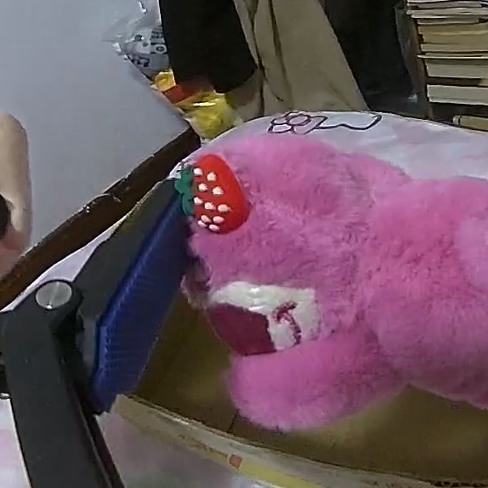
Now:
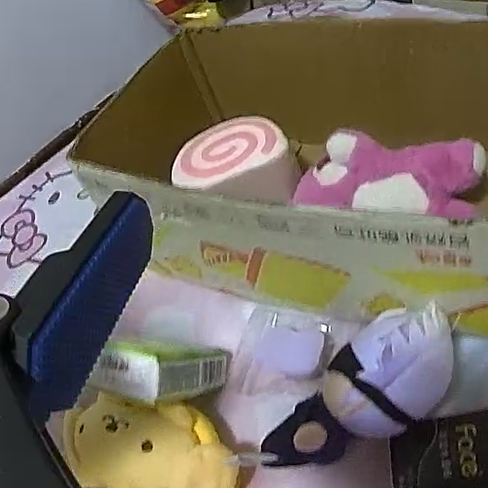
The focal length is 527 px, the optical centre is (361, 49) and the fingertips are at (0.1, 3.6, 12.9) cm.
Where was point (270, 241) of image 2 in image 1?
[248, 456]
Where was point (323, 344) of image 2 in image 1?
out of view
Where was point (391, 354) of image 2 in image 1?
out of view
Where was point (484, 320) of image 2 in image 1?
out of view
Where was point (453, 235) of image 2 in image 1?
out of view
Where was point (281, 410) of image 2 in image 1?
out of view
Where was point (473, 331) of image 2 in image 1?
out of view
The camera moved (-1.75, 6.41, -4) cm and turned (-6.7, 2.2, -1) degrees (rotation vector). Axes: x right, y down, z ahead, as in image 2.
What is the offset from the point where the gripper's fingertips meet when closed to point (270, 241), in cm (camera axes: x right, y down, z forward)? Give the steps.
Same point in image 1: (248, 456)
Lens distortion: too large to triangulate
Depth by eye ≈ 23.1 cm
Right of the camera ≈ -4.2 cm
Down from the camera ≈ 8.9 cm
Offset = (right, down, depth) - fingertips = (-4.2, 8.9, 23.1) - (0.1, 3.6, 12.9) = (-4.3, 5.3, 10.2) cm
Between the fingers? no
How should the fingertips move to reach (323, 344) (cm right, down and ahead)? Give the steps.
Same point in image 1: out of view, so can't triangulate
Depth by eye ≈ 24.8 cm
Right of the camera ≈ -2.0 cm
Down from the camera ≈ 15.7 cm
Offset = (right, down, depth) - fingertips = (-2.0, 15.7, 24.8) - (0.1, 3.6, 12.9) = (-2.1, 12.1, 11.9) cm
Between the fingers? no
